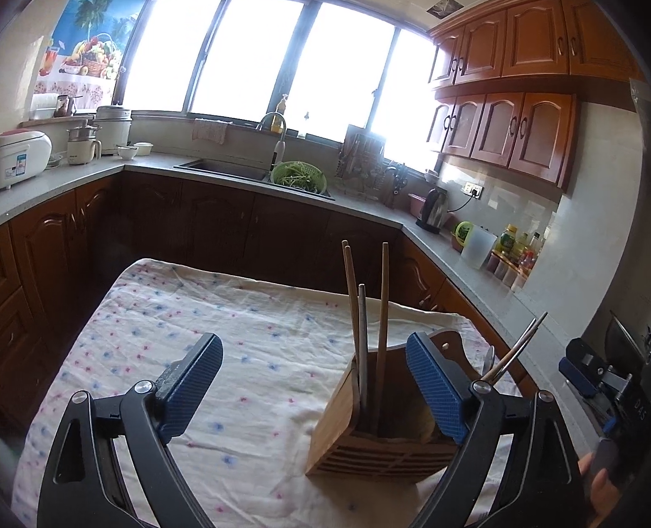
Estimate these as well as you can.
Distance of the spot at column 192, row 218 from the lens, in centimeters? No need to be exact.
108
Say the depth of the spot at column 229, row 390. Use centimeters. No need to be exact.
27
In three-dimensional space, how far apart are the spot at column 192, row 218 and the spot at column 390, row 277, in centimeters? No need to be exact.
100
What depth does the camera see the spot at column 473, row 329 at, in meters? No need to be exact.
0.56
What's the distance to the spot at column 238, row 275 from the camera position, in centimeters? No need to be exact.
125
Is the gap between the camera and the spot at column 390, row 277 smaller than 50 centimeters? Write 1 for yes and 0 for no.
0
